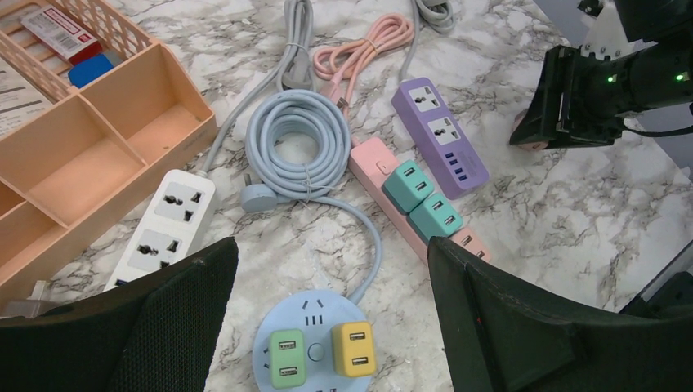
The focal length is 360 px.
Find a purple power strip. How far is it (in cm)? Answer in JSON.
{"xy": [444, 144], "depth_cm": 42.4}
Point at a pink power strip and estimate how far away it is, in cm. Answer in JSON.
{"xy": [373, 162], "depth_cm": 39.4}
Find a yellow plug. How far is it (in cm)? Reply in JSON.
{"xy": [352, 334], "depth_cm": 27.6}
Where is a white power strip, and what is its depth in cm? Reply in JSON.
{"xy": [174, 224], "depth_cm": 31.7}
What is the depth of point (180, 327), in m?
0.10
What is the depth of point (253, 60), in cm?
44.2
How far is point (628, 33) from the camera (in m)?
0.30
